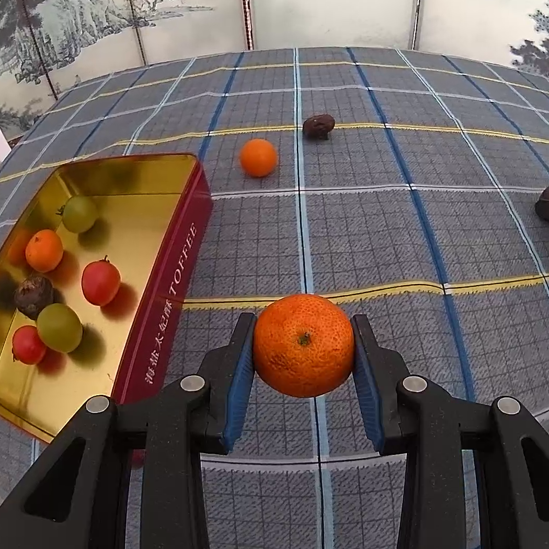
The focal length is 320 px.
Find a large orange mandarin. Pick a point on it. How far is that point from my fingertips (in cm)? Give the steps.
Where the fingertips would meet: at (300, 321), depth ≈ 13.1 cm
Large orange mandarin: at (304, 347), depth ≈ 9.1 cm
Ahead = object depth − fingertip depth = 9.1 − 13.1 = -4.0 cm
Right of the fingertips ≈ 0.1 cm
Down from the fingertips ≈ -0.3 cm
Straight-line distance = √(ahead² + right² + down²) = √((-4.0)² + 0.1² + (-0.3)²) = 4.0 cm
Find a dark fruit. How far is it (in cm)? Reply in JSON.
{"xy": [34, 294], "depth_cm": 19.2}
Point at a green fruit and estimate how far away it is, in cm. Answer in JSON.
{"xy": [57, 324], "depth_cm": 16.9}
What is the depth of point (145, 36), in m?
0.899
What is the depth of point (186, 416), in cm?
6.2
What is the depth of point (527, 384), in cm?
16.4
